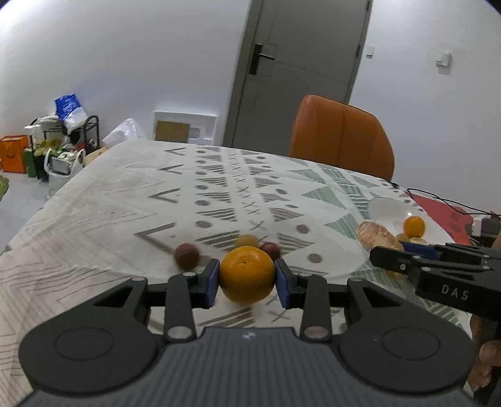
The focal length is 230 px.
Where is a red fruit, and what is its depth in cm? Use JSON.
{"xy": [187, 255], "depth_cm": 20.3}
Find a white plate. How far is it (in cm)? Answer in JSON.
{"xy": [390, 212], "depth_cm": 35.2}
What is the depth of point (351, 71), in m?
1.446
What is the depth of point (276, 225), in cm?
28.5
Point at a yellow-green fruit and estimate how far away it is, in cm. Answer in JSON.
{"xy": [246, 239], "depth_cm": 23.4}
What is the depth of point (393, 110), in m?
1.116
